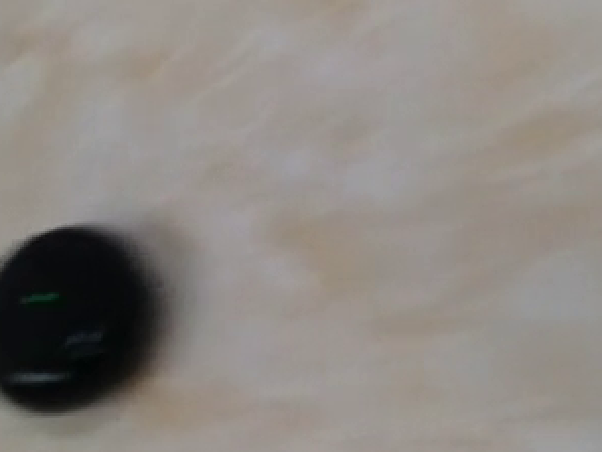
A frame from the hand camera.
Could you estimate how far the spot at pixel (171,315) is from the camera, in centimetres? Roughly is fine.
26 centimetres.
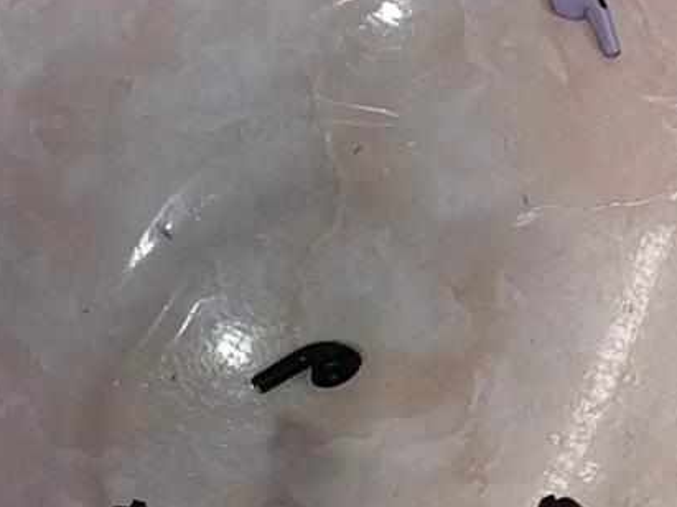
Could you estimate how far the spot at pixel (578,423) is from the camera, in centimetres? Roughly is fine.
17 centimetres.
